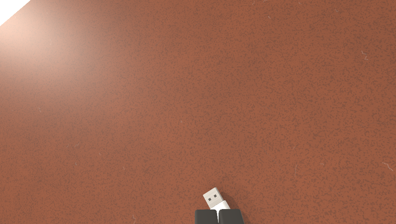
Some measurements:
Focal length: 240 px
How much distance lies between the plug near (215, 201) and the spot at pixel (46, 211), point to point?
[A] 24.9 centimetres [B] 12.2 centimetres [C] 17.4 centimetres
[C] 17.4 centimetres
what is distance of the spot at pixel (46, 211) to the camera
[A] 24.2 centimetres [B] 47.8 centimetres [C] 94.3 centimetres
[A] 24.2 centimetres
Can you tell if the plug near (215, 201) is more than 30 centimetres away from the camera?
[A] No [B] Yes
[A] No
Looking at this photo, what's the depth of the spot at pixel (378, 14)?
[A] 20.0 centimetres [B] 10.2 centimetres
[A] 20.0 centimetres
